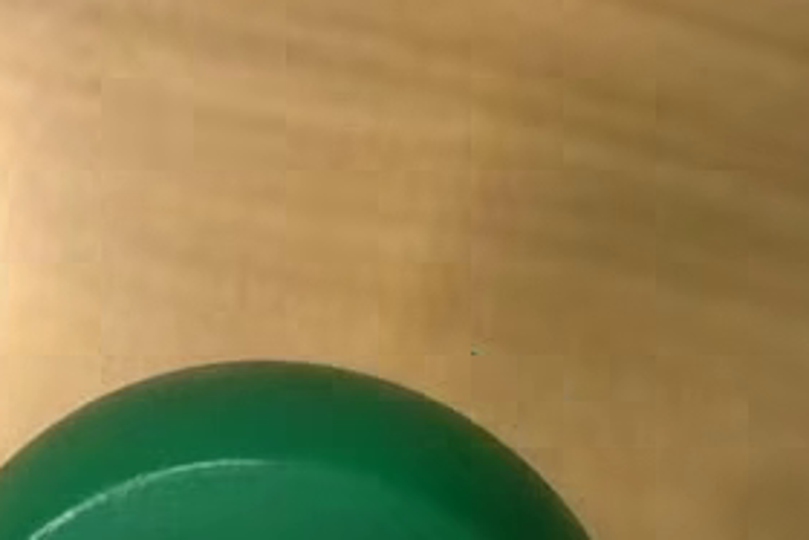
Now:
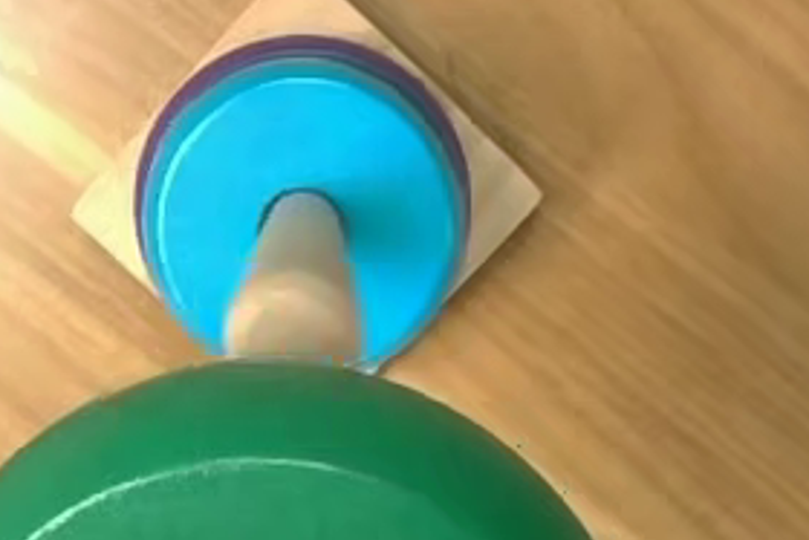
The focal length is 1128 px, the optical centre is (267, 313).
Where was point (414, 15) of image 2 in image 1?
out of view
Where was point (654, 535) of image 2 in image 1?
out of view
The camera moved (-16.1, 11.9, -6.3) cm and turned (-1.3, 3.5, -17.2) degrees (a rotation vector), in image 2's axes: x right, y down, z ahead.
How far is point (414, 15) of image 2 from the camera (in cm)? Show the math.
Same point in image 1: out of view, so can't triangulate
Depth ≈ 28.4 cm
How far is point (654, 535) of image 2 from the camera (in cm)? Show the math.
Same point in image 1: out of view, so can't triangulate
Depth ≈ 30.7 cm
